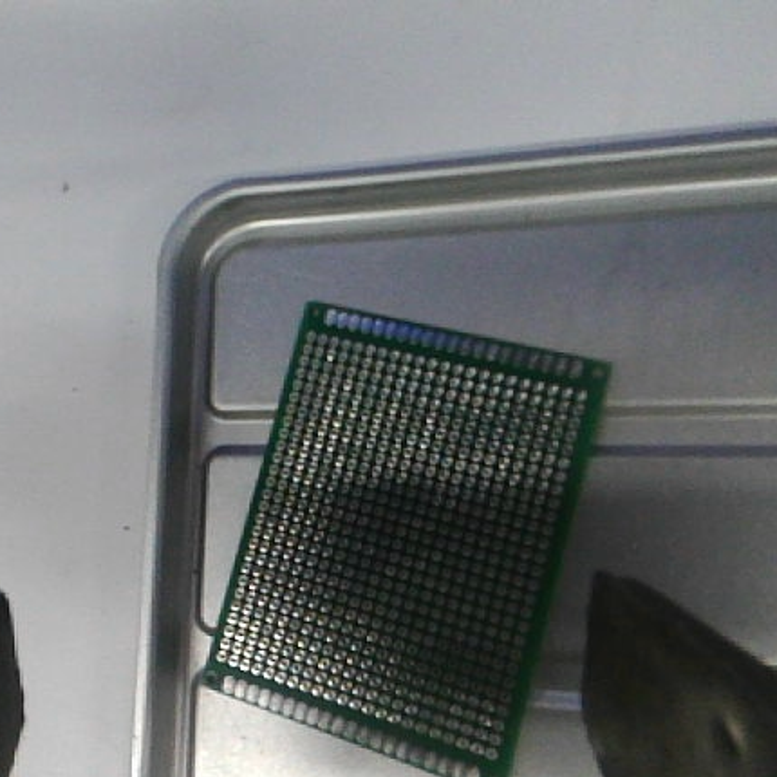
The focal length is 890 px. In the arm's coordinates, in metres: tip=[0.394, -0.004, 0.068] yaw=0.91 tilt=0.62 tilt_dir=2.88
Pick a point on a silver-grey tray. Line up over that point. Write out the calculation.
Silver-grey tray: pixel (170, 541)
Where the gripper would land: (383, 638)
Gap right in the image ≈ -0.043 m
Gap up in the image ≈ 0.020 m
Image right, in the arm's axes = (cos(yaw), sin(yaw)) = (cos(0.91), sin(0.91)) = (0.614, 0.790)
Image up, in the arm's axes = (-sin(yaw), cos(yaw)) = (-0.790, 0.614)
Move = gap right × image right + gap up × image up = -0.043 × (0.614, 0.790) + 0.020 × (-0.790, 0.614) = (-0.042, -0.022) m
Goal = tip + move = (0.394, -0.004) + (-0.042, -0.022) = (0.352, -0.026) m
Length of the move = √((-0.042)² + (-0.022)²) = 0.047 m
Lined up to begin with (within 0.02 m)? 0.047 ≥ 0.02, so no
